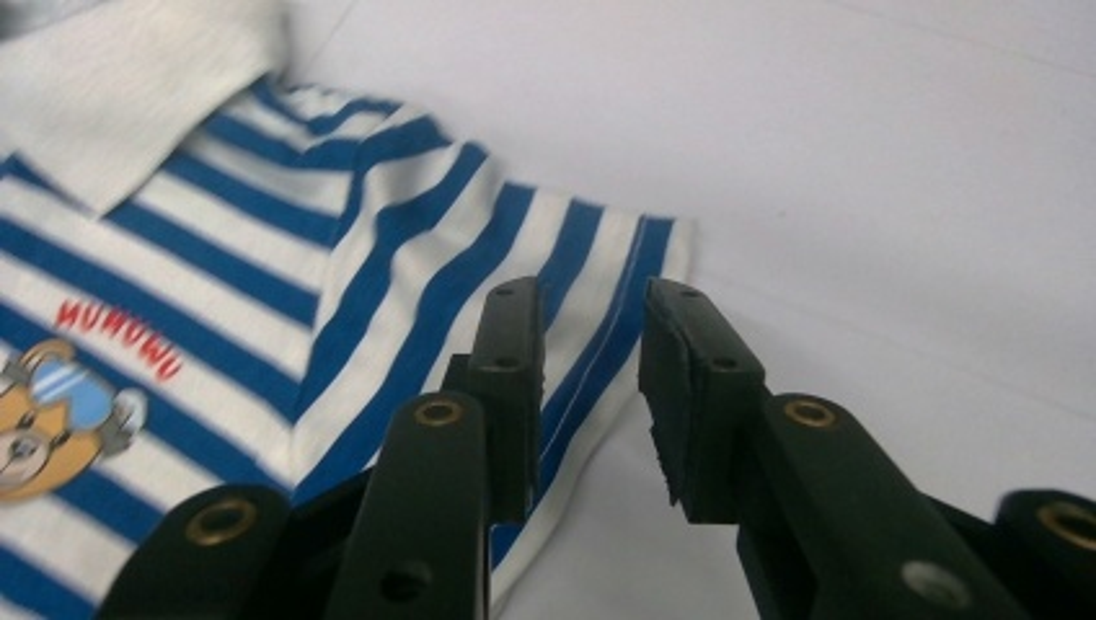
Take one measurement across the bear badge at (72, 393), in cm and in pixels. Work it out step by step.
Physical size: about 3.3 cm
Edges: (72, 347), (72, 479)
Size in the image = 479 - 347 = 132 px
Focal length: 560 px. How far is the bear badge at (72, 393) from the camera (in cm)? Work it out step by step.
Depth = focal length * physical size / size in the image = 560 * 3.3 / 132 = 14.0 cm
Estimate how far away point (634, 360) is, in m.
0.137
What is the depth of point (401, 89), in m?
0.162
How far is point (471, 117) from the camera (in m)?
0.159
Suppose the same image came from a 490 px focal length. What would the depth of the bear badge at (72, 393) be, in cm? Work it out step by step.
Depth = focal length * physical size / size in the image = 490 * 3.3 / 132 = 12.2 cm
